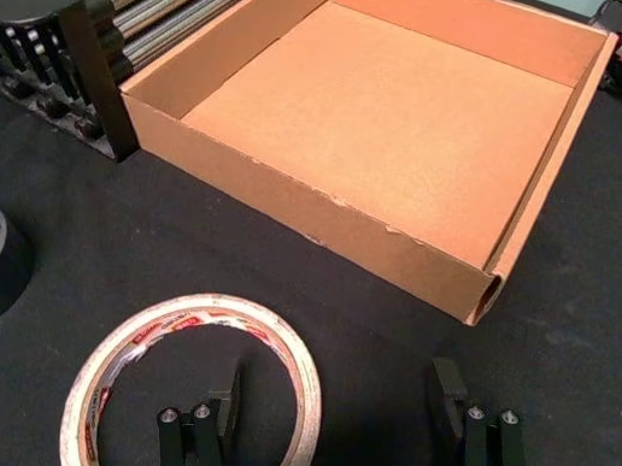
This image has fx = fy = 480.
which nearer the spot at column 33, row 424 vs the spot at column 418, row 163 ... the spot at column 33, row 424
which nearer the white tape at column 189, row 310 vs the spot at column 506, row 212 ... the white tape at column 189, row 310
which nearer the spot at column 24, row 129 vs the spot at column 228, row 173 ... the spot at column 228, row 173
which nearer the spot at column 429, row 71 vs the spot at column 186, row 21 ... the spot at column 186, row 21
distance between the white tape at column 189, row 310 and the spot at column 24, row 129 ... 0.165 meters
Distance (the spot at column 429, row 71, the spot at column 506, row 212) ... 0.119 meters
